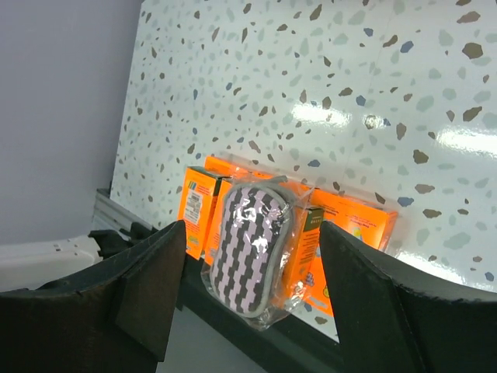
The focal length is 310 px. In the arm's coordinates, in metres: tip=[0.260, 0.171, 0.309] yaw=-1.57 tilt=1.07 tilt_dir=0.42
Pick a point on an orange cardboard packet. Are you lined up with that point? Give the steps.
Orange cardboard packet: at (365, 221)
Spot straight below the gripper: (386, 215)
Gap right in the picture ≈ -0.024 m
Gap up in the picture ≈ -0.006 m
Picture right, in the arm's axes = (cos(yaw), sin(yaw)) = (cos(-1.57), sin(-1.57)) = (0.001, -1.000)
Picture up, in the arm's axes = (-sin(yaw), cos(yaw)) = (1.000, 0.001)
Move = gap right * picture right + gap up * picture up = -0.024 * (0.001, -1.000) + (-0.006) * (1.000, 0.001) = (-0.006, 0.024) m
Target = tip + move = (0.260, 0.171) + (-0.006, 0.024) = (0.254, 0.195) m
Distance to move = sqrt((-0.006)^2 + 0.024^2) = 0.025 m
Lined up (within 0.02 m)? 0.025 >= 0.02, so no
